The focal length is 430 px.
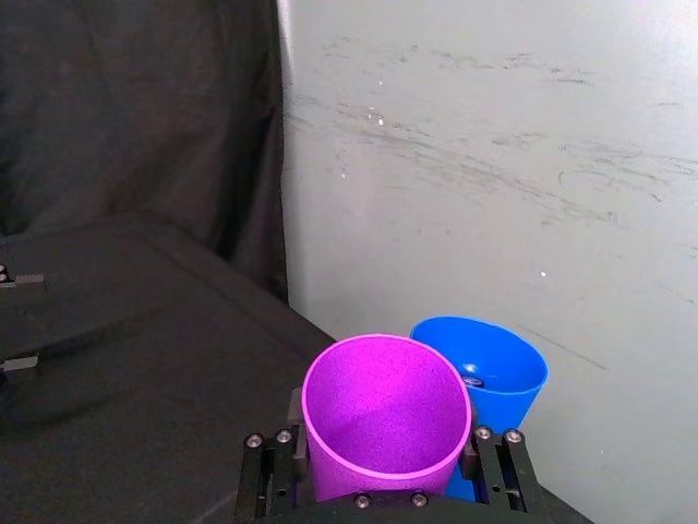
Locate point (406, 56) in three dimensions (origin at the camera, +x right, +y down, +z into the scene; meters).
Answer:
(0.086, -0.304, 0.630)

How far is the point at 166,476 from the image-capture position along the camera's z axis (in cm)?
32.7

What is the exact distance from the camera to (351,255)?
863mm

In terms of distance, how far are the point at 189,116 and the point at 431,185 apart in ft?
1.533

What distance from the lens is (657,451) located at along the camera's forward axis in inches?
20.50

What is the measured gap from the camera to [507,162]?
0.559 m

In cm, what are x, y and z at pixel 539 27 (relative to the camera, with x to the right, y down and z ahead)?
(21.7, -26.7, 48.4)

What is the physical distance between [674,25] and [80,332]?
67.3cm

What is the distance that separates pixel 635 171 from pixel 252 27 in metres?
0.696

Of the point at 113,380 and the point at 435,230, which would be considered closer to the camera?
the point at 113,380

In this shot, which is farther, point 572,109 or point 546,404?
point 546,404

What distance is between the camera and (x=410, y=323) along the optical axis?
31.09 inches

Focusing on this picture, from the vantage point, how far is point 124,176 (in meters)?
0.766

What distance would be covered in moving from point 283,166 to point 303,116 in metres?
0.142

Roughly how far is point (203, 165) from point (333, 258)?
1.045ft

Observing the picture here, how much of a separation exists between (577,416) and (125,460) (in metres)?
0.556

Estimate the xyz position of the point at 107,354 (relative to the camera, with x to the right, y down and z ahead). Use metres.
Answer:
(-0.249, 0.095, 0.441)

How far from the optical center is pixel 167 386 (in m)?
0.408

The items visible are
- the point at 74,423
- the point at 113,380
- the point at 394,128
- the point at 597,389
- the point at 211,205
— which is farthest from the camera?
the point at 211,205

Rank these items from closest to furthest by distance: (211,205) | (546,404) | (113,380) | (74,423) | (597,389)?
(74,423), (113,380), (597,389), (546,404), (211,205)

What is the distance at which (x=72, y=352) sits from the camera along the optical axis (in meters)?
0.441

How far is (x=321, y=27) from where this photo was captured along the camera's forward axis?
0.748 meters

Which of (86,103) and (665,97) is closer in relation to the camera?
(665,97)
